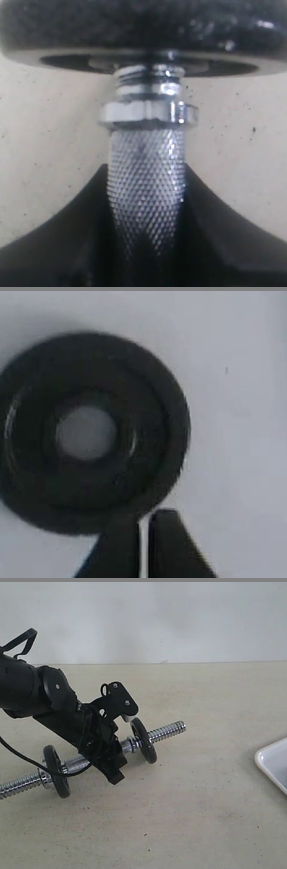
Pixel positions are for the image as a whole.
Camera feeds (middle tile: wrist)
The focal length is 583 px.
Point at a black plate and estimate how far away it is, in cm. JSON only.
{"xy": [82, 432], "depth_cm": 25.6}
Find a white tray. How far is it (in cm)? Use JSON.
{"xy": [274, 372], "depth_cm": 27.9}
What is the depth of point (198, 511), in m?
0.273
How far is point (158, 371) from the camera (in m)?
0.252
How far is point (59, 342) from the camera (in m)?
0.244
